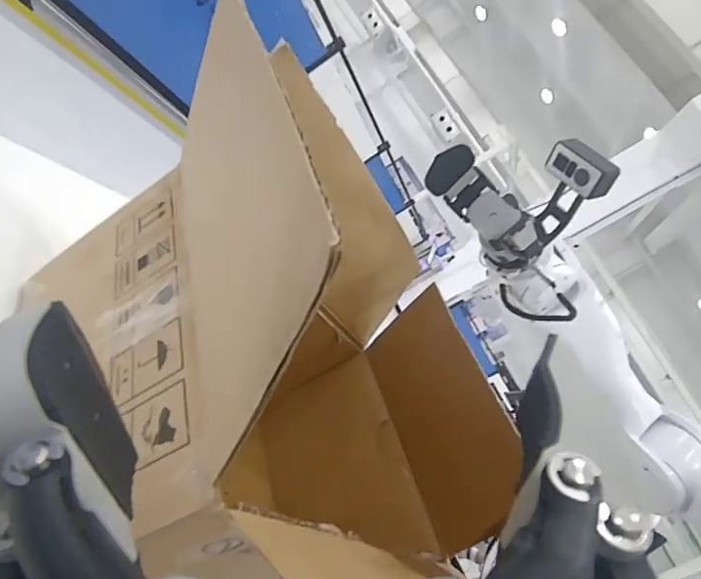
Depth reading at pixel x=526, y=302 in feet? 2.0 ft
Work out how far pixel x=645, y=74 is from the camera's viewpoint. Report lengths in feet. 21.1 ft
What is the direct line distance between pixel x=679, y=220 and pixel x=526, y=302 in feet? 26.5 ft
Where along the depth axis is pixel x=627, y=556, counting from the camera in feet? 0.3 ft
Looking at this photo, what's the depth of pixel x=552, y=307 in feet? 1.9 ft
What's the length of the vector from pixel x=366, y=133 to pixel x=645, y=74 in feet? 15.1 ft
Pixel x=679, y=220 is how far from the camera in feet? 23.5 ft
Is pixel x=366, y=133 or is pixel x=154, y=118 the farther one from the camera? pixel x=366, y=133
